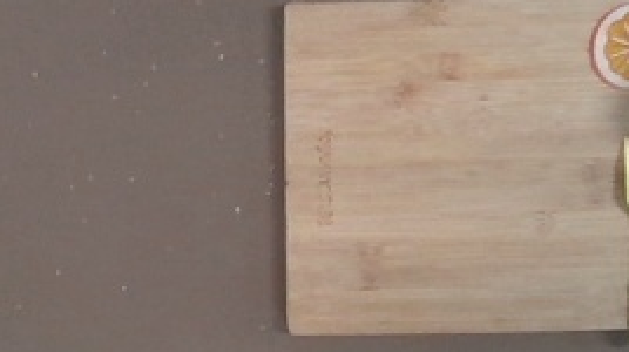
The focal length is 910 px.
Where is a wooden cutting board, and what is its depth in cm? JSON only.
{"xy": [456, 205], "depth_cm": 63.0}
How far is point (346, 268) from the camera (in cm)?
64.3
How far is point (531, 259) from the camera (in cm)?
63.6
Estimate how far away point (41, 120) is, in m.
0.647
